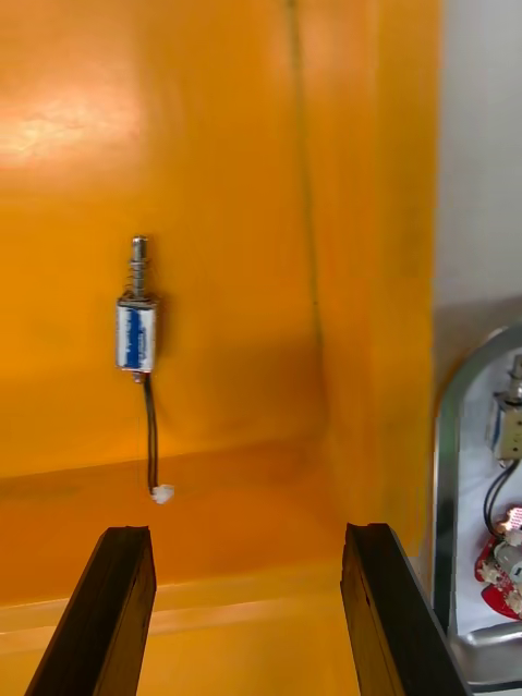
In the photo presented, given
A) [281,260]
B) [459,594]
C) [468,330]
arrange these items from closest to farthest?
[281,260] → [468,330] → [459,594]

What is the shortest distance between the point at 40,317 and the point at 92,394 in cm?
4.1

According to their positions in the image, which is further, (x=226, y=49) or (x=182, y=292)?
(x=182, y=292)

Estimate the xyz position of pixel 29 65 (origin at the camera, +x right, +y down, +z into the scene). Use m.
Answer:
(-0.077, -0.094, 0.137)

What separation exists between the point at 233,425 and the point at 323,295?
0.076 metres

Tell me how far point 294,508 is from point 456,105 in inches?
6.56

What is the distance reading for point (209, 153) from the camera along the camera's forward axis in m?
0.153

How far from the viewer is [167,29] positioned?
0.135 m

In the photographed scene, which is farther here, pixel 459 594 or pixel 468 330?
pixel 459 594

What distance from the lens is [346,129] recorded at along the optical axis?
0.360 ft

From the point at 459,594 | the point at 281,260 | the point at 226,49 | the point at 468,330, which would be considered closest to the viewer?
the point at 226,49

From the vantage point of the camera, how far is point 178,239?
0.166 m

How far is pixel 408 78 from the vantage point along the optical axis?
3.52 inches

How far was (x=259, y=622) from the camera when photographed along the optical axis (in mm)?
167

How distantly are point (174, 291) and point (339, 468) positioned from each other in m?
0.104

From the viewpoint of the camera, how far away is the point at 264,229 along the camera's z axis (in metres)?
0.167

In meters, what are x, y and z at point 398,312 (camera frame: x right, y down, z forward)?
(0.036, -0.009, 0.113)

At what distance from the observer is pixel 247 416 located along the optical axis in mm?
205

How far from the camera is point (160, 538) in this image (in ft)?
0.572

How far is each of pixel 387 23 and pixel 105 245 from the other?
0.121 meters

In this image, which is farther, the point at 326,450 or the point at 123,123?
the point at 326,450

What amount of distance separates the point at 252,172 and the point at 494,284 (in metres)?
0.114

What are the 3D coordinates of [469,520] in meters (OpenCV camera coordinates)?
(0.116, 0.096, 0.242)
